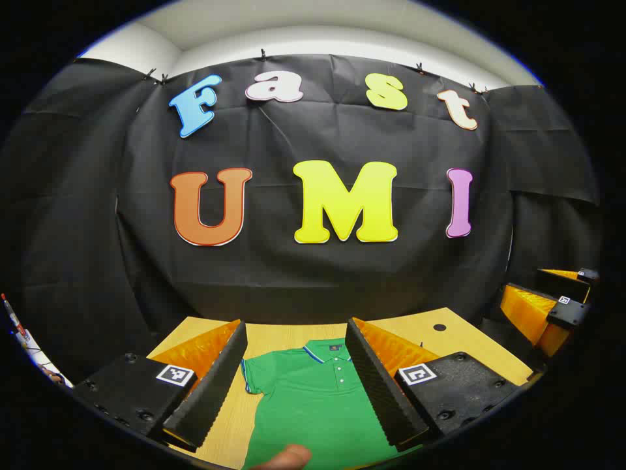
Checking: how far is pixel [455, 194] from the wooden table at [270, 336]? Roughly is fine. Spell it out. thirty-four inches
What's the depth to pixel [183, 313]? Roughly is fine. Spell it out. twenty-five inches
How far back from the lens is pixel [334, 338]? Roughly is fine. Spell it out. twenty-three inches
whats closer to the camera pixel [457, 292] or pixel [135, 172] pixel [135, 172]
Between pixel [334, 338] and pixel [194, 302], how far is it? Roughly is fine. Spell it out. twenty inches
